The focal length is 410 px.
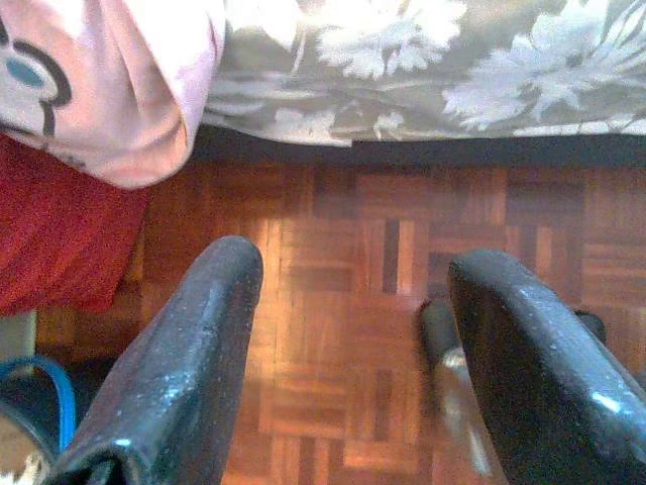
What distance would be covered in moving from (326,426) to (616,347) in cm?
50.4

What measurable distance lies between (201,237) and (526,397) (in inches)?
27.88

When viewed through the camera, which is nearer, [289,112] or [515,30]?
[515,30]

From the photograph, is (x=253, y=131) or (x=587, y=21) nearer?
(x=587, y=21)

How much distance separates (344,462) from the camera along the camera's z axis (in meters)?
0.697

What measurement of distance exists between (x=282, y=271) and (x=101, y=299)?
336mm

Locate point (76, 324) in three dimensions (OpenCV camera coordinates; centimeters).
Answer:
(-46.9, 15.7, 75.2)

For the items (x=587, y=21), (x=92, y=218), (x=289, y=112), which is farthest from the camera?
(x=92, y=218)

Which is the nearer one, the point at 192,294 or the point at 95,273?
the point at 192,294

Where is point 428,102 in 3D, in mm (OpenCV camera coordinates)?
(108, -145, 421)

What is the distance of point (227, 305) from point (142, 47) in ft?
0.941

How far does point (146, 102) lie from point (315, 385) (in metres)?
0.533

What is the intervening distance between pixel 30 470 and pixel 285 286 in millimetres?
417

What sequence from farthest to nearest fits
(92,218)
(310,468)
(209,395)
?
(310,468)
(92,218)
(209,395)

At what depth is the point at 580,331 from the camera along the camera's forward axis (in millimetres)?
64

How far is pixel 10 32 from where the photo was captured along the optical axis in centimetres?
29.1

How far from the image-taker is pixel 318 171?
701 millimetres

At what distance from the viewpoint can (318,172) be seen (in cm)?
70.1

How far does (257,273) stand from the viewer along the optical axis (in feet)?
0.313

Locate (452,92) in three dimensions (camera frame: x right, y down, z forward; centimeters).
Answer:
(12.6, -14.8, 39.8)

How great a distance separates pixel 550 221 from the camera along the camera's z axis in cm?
67.0

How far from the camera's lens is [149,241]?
734 millimetres

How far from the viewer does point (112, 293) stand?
74.1cm
